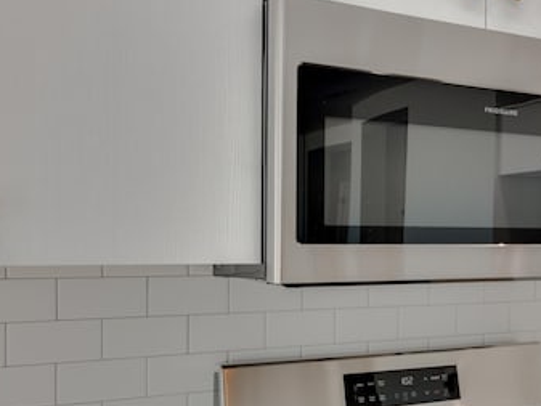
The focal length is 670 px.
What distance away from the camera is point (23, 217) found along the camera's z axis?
2.77 ft

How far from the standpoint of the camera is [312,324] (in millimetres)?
1290

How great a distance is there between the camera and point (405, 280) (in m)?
0.95

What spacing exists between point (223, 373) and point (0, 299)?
377mm

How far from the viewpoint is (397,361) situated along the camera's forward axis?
128cm

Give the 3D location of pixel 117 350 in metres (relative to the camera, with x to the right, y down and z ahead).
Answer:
(-0.26, 0.25, 1.17)

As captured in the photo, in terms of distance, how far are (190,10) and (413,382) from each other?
31.6 inches

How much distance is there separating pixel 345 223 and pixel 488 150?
270mm

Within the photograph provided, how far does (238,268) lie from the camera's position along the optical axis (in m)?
1.05

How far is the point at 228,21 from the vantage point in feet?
3.10

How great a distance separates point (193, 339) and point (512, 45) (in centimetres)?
73

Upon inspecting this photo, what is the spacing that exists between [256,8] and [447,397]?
0.83 meters

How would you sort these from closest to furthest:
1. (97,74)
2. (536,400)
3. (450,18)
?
(97,74) → (450,18) → (536,400)

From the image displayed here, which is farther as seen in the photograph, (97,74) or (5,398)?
(5,398)

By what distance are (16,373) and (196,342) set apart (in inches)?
11.5

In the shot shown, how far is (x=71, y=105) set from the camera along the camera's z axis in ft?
2.86

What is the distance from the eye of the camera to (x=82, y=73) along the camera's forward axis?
2.88 ft

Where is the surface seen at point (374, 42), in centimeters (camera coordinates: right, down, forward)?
(15, -23, 95)

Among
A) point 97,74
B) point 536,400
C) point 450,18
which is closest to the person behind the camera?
point 97,74

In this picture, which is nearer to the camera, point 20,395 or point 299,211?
point 299,211

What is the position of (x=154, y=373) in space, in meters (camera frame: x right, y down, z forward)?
(-0.20, 0.30, 1.18)

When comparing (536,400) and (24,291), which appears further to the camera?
(536,400)

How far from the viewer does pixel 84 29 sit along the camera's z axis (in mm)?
881
